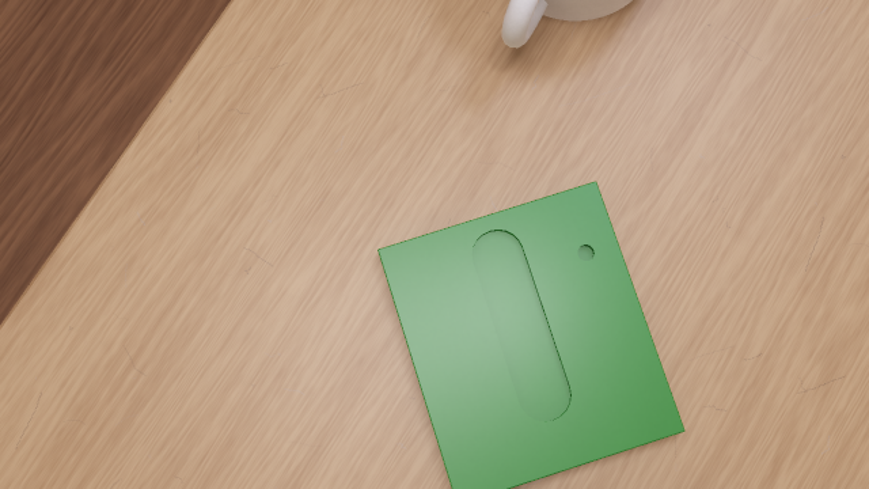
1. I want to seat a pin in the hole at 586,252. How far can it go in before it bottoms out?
0.4 cm
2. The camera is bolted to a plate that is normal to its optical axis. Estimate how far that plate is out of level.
10 deg
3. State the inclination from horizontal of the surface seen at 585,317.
0 deg
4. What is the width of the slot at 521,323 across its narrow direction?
2.1 cm
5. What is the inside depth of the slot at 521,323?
0.3 cm
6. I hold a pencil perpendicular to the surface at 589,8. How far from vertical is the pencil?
84 deg
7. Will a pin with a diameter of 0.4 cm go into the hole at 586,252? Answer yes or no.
Yes
